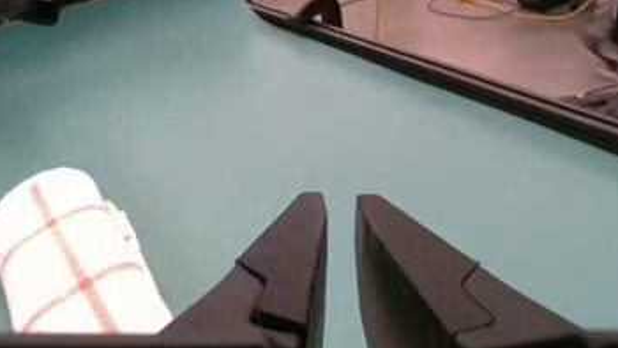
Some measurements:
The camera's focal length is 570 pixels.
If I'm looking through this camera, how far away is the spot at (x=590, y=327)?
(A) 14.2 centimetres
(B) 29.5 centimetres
(B) 29.5 centimetres
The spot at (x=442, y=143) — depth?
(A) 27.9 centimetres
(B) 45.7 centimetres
(B) 45.7 centimetres
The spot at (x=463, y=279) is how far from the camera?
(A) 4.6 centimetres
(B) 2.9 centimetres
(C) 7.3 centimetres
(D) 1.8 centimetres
(C) 7.3 centimetres
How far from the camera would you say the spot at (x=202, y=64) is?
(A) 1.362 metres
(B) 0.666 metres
(B) 0.666 metres
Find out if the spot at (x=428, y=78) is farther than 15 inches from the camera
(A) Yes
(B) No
(A) Yes
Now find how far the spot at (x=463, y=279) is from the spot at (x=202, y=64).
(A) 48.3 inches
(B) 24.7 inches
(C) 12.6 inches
(B) 24.7 inches
